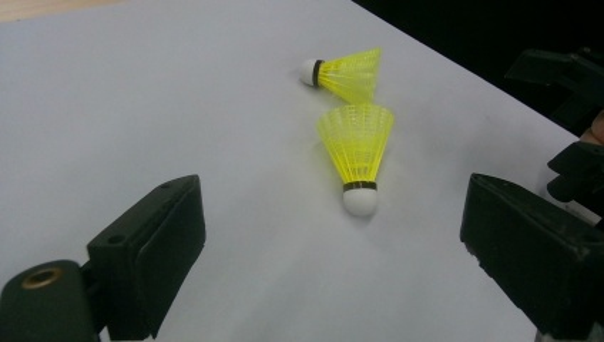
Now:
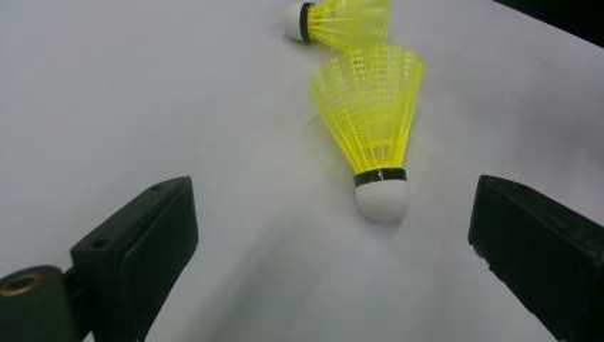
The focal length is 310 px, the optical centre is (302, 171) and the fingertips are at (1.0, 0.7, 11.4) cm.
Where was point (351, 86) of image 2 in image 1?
[345, 127]
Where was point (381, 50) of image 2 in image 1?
[366, 107]
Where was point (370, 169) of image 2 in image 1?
[354, 181]
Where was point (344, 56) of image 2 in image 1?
[342, 106]
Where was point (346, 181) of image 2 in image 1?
[337, 188]
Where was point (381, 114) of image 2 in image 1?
[363, 146]
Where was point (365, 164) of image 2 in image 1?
[351, 177]
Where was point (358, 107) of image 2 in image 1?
[349, 140]
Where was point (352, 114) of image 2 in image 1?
[345, 145]
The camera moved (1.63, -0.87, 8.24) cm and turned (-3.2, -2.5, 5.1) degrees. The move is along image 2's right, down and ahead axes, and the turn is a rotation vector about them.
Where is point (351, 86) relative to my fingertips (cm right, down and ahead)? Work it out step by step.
Same point in image 1: (345, 127)
Lens distortion: small, but the shift is too small to rely on once the turn is undone
Estimated depth: about 15.7 cm
Right of the camera = (x - centre x) * depth / focal length = (351 - 302) * 15.7 / 310 = 2.5 cm
Down from the camera = (y - centre y) * depth / focal length = (86 - 171) * 15.7 / 310 = -4.3 cm
Offset = (right, down, depth) - fingertips = (2.5, -4.3, 15.7) - (1.0, 0.7, 11.4) = (1.5, -5.0, 4.3) cm
Between the fingers? no
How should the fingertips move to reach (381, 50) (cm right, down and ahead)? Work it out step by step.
Same point in image 1: (366, 107)
Lens distortion: small
With the camera's turn undone = (366, 107) rotated by (3.2, 2.5, -5.1) degrees = (374, 82)
Parallax in y = 82 - 50 = 32 px
Pixels from centre = 82 - 171 = -89 px
Depth = (focal length * move down - pixels from centre * move ahead) / parallax = (310 * (-0.87) - (-89) * 8.24) / 32 = (-269.7 - (-733.36)) / 32 = 463.66 / 32 = 14.5 cm
Right of the camera = (x - centre x) * depth / focal length = (381 - 302) * 14.5 / 310 = 3.7 cm
Down from the camera = (y - centre y) * depth / focal length = (50 - 171) * 14.5 / 310 = -5.7 cm
Offset = (right, down, depth) - fingertips = (3.7, -5.7, 14.5) - (1.0, 0.7, 11.4) = (2.7, -6.4, 3.1) cm
Between the fingers? no
